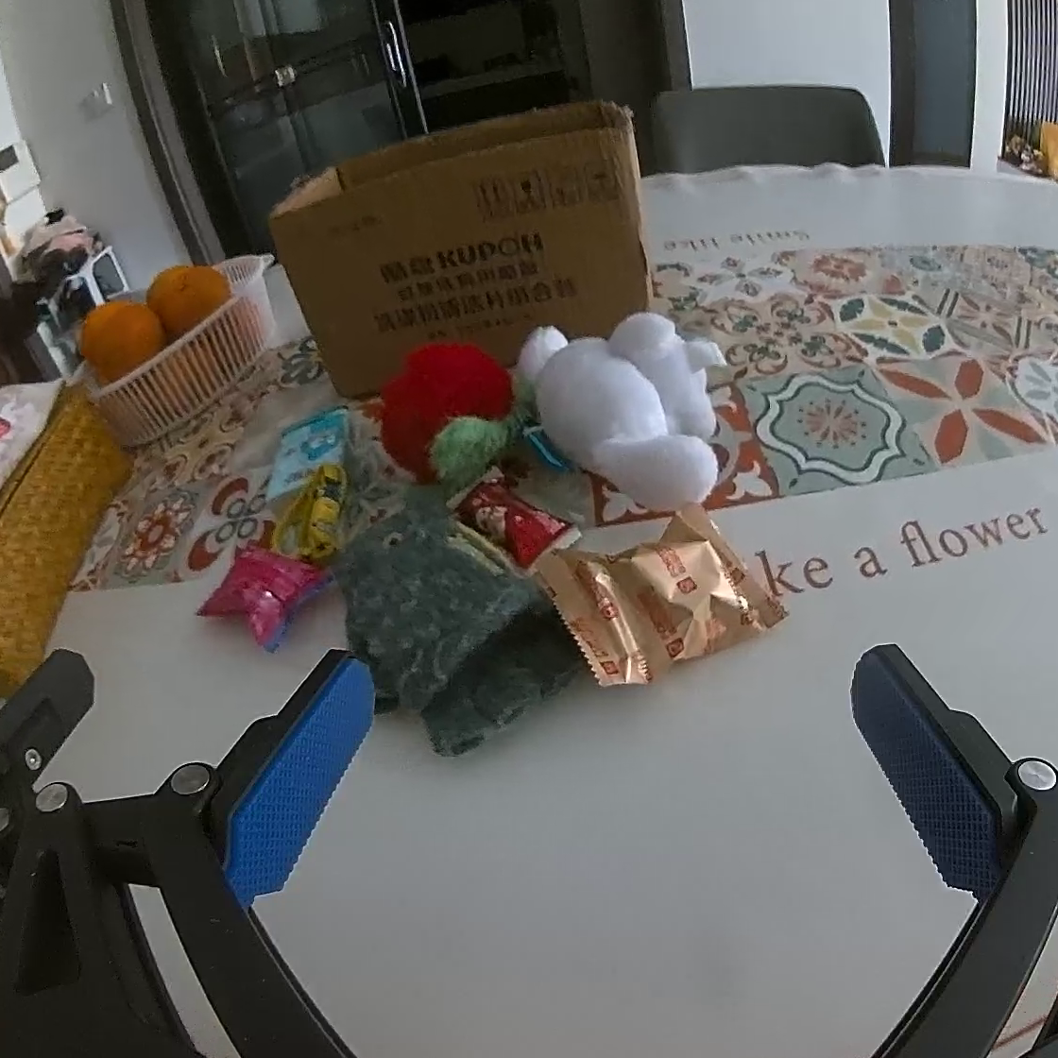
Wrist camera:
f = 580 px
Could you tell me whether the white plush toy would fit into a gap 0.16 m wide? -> Yes.
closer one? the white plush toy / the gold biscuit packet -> The gold biscuit packet.
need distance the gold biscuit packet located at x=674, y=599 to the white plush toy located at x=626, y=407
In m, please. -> 0.097 m.
